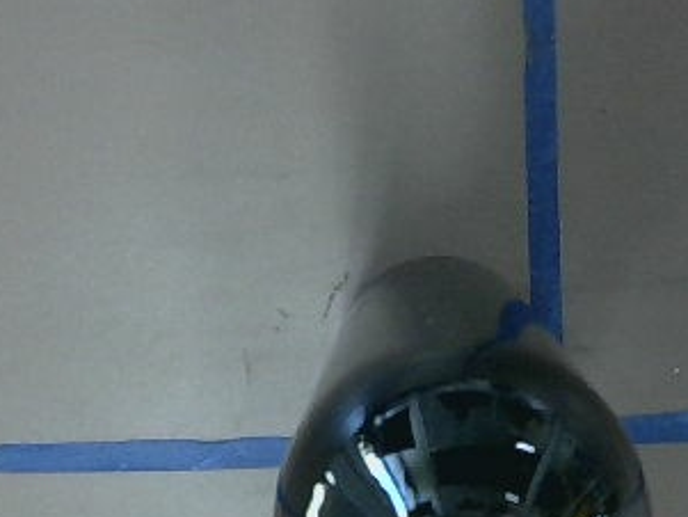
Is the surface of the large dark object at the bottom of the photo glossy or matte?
The surface of the large dark object is glossy.
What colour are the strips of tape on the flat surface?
The strips of tape are blue.
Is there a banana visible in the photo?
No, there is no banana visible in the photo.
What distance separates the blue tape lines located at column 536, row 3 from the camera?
33.2 centimetres
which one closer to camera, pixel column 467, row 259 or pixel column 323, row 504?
Pixel column 323, row 504
